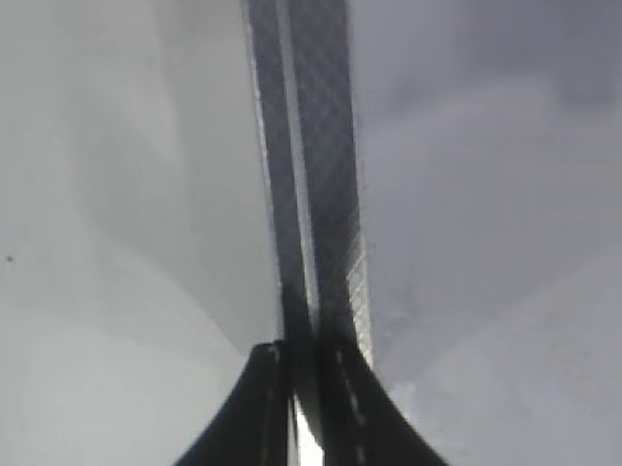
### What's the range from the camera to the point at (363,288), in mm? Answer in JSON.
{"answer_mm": 112}

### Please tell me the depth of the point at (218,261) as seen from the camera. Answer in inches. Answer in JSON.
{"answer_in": 4.8}

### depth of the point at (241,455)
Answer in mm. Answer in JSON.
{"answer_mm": 80}

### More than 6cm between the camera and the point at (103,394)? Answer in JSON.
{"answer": true}

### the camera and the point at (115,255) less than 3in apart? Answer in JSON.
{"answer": false}

